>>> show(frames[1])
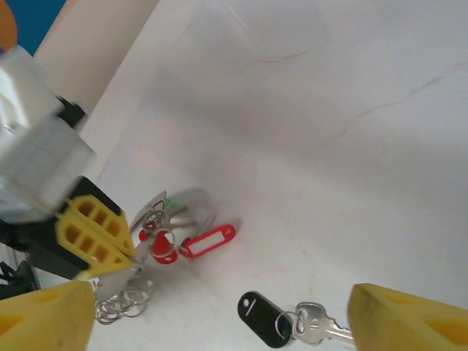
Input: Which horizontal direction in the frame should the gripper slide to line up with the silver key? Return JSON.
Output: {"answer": "right"}
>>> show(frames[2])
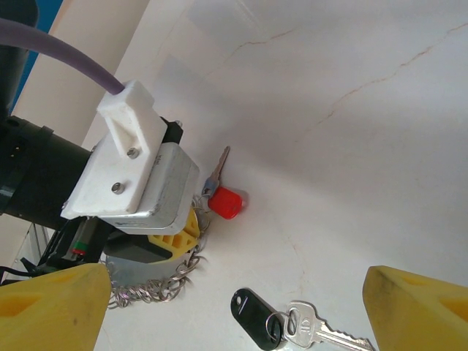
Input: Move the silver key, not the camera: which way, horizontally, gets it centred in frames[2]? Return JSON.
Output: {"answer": "left"}
